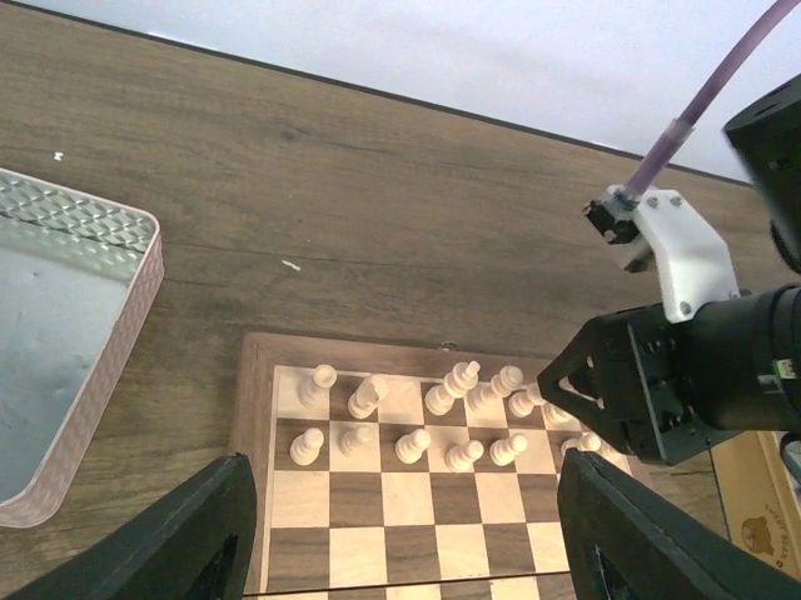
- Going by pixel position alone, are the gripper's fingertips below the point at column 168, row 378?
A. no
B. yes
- B.
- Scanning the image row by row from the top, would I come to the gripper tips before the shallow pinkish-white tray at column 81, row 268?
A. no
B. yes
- A.
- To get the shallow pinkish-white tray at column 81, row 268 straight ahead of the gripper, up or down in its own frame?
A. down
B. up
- A.
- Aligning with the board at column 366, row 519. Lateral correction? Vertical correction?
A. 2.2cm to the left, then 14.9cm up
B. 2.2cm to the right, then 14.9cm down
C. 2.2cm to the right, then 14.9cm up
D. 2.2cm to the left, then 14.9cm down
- D.
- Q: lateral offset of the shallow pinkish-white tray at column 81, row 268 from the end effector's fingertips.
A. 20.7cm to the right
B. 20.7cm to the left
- B.
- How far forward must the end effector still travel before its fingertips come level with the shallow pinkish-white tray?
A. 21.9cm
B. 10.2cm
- A.
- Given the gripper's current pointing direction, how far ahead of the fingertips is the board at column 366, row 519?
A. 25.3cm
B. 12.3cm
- B.
